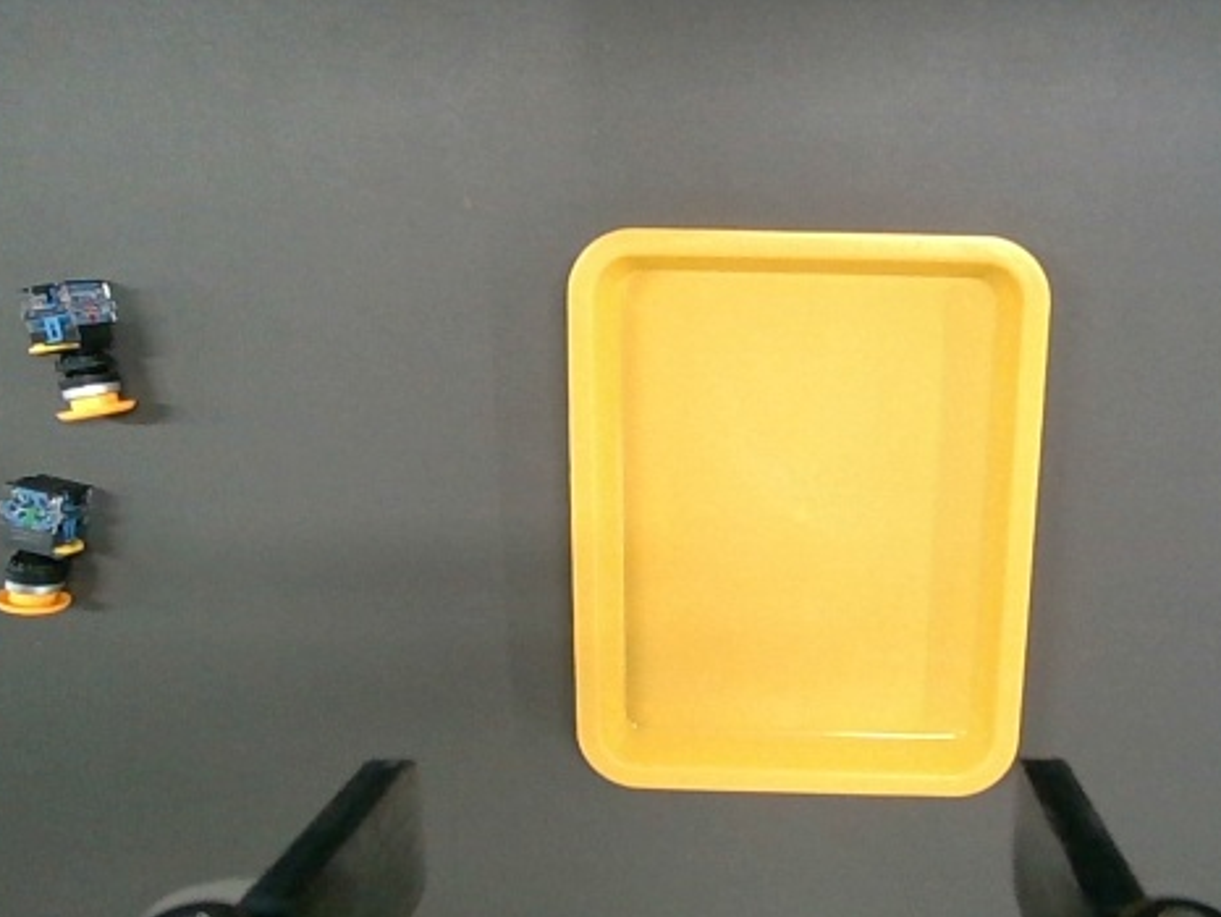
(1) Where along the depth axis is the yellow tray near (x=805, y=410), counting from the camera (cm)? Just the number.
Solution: 59.7
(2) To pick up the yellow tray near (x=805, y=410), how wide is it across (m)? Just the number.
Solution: 0.265
